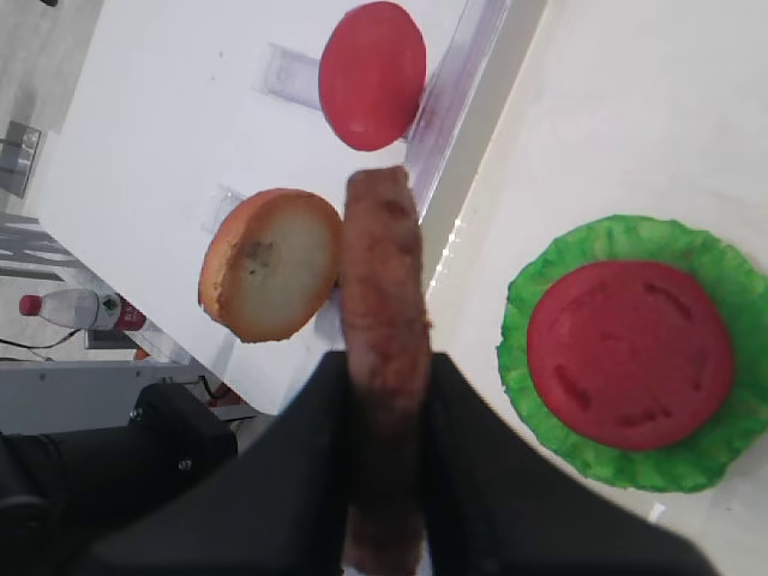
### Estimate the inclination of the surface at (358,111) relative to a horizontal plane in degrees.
about 76 deg

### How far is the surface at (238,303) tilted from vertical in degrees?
about 3 deg

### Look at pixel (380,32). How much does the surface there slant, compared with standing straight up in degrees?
about 21 deg

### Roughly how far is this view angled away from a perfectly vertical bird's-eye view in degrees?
about 35 deg

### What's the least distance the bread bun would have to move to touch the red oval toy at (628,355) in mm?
about 138 millimeters

